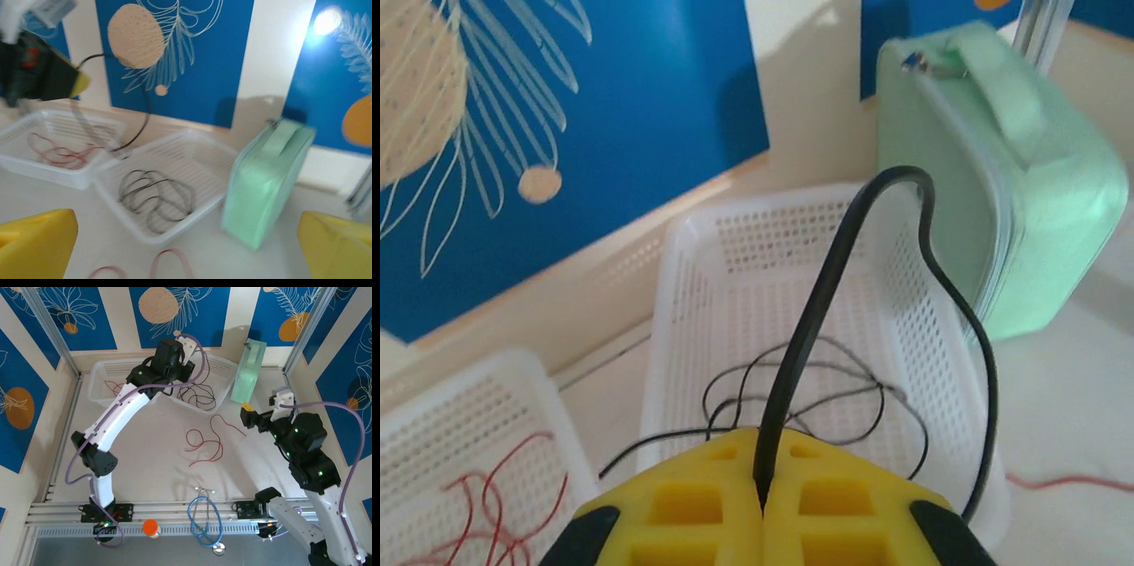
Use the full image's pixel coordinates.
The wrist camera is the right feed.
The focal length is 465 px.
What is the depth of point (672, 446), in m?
0.394
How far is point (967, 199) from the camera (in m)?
0.350
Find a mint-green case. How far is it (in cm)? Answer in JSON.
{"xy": [1017, 177], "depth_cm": 30.9}
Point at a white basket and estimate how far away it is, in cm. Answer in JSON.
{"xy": [769, 242], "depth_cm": 53.7}
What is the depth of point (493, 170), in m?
0.376
